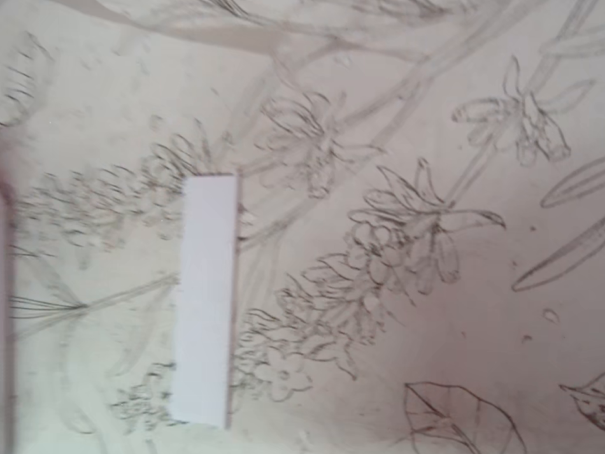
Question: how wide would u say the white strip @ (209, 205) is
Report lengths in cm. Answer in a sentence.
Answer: From the image, the width of the white strip @ (209, 205) is estimated at 2.6 centimetres.

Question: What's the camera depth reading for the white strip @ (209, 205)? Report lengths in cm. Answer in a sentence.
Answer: The depth of the white strip @ (209, 205) is 18.3 centimetres.

